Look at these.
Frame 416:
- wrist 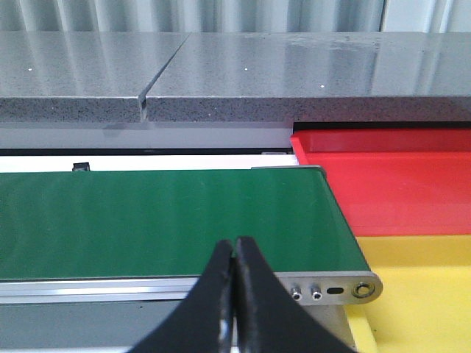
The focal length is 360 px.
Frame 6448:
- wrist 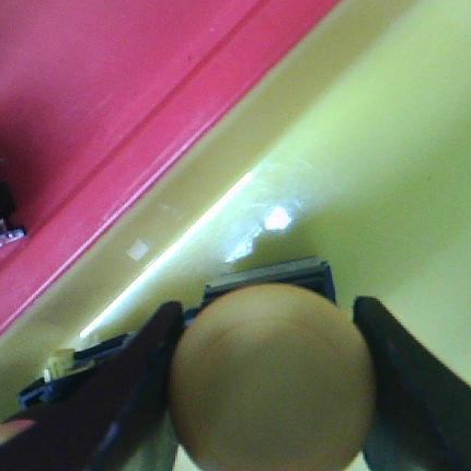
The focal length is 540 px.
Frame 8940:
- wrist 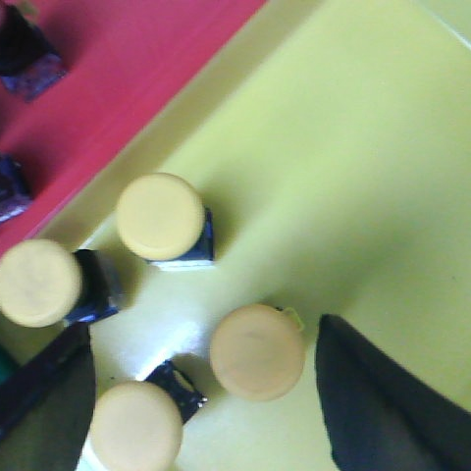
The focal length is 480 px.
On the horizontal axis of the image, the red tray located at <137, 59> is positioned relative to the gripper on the left.
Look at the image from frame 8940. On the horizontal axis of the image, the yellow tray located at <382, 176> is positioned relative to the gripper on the right.
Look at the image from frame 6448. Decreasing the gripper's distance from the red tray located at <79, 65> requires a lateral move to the left.
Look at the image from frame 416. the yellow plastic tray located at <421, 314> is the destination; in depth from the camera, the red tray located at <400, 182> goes closer
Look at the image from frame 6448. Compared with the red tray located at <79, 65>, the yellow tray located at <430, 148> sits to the right in the photo.
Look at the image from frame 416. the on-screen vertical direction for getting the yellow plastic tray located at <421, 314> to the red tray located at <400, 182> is up
